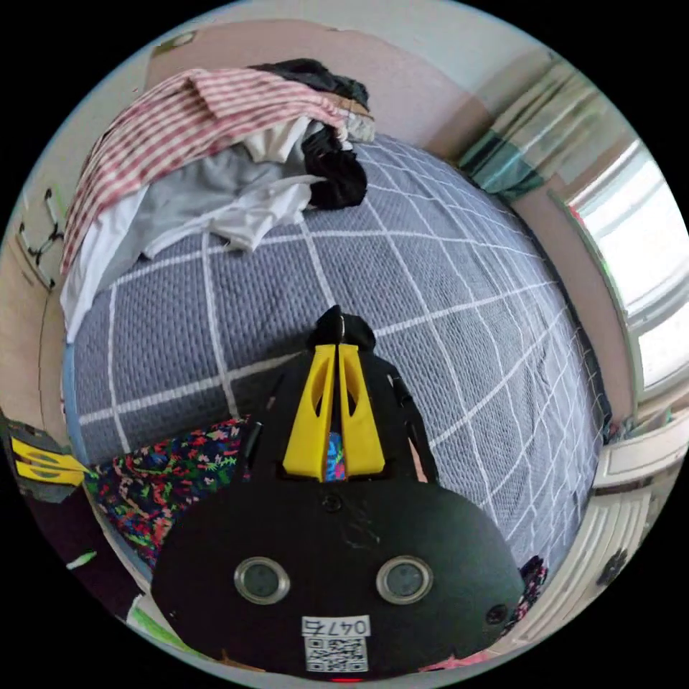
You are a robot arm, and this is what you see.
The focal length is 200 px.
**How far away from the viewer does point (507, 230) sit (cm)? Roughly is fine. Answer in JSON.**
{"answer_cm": 68}

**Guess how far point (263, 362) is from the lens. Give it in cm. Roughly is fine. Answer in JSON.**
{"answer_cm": 20}

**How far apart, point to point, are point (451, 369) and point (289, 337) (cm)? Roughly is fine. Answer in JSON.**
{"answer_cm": 23}

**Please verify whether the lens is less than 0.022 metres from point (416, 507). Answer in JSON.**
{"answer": false}

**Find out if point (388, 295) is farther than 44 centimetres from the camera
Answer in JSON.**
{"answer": false}

